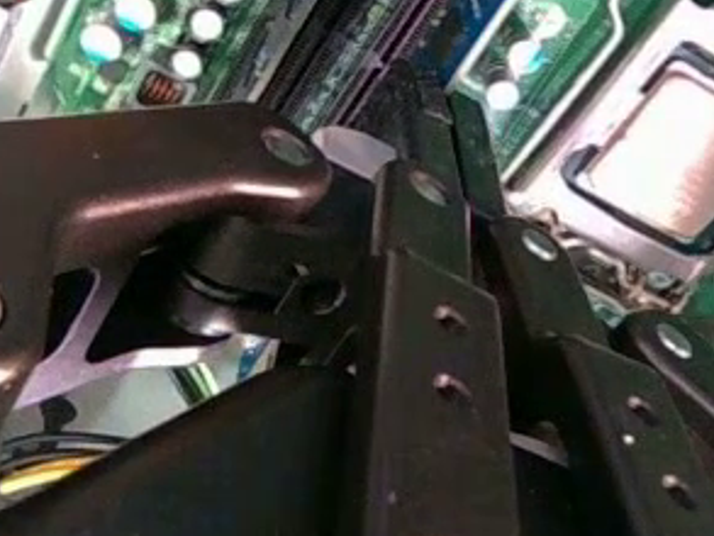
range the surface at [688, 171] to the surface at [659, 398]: 4 inches
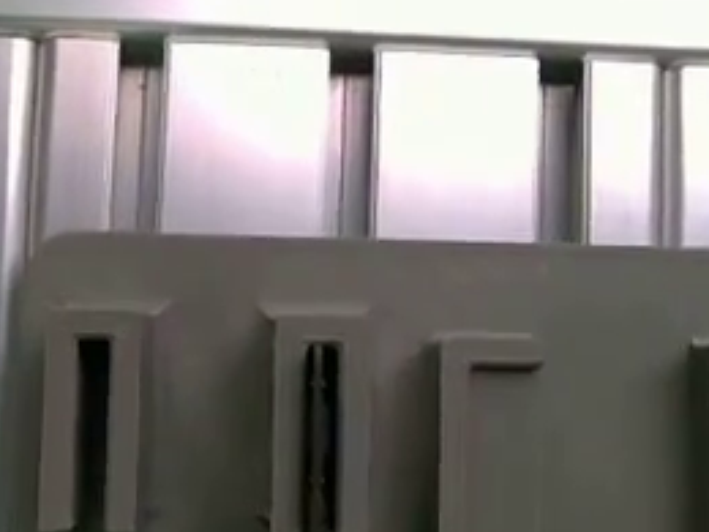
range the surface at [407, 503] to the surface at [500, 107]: 3 inches
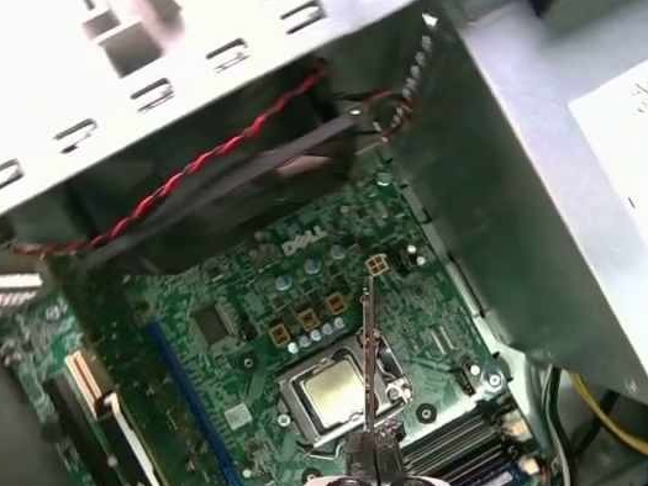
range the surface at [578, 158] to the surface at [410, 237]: 6 inches
